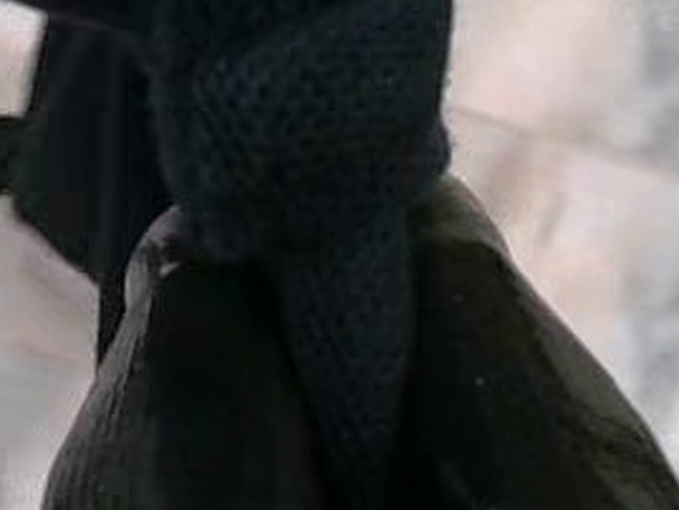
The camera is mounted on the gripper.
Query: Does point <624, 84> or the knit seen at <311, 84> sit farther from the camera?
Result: point <624, 84>
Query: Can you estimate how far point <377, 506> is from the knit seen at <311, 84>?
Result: about 2.6 cm
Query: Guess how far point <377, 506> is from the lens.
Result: about 6.2 cm
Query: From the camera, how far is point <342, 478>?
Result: about 6.2 cm
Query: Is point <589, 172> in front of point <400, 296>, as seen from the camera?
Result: no
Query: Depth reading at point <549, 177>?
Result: about 94.1 cm
